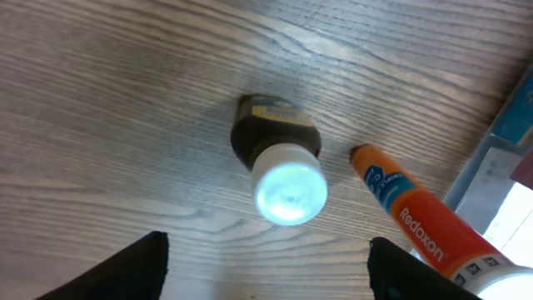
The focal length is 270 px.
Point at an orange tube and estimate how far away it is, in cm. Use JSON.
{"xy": [448, 242], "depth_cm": 12.1}
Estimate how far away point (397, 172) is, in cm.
17.5
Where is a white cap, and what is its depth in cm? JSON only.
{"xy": [289, 184], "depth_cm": 10.3}
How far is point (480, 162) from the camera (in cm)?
22.5
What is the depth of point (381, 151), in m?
0.211
